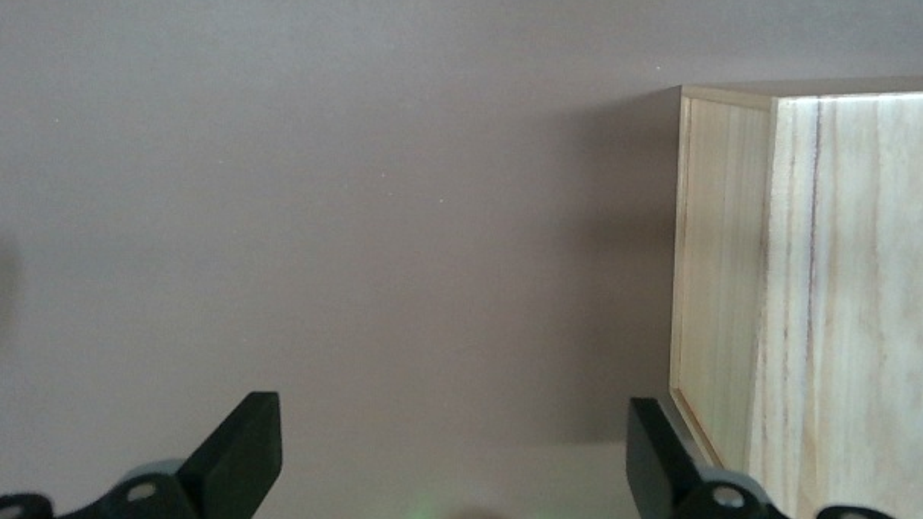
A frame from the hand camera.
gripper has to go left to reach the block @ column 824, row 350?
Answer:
No.
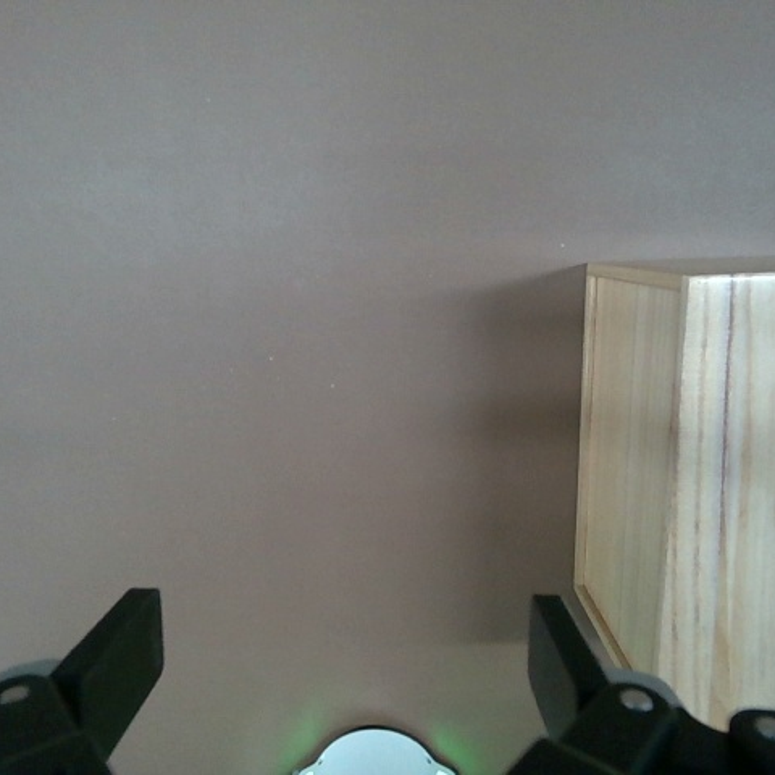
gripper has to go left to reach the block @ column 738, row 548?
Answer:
No.
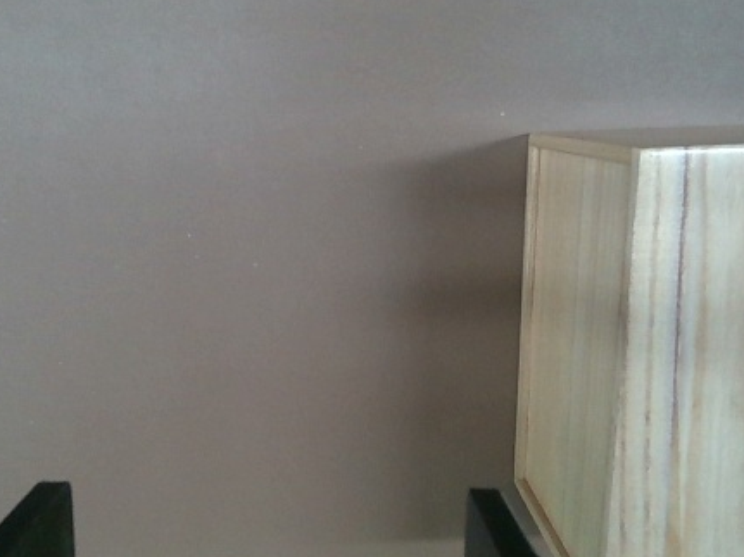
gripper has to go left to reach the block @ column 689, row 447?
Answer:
No.
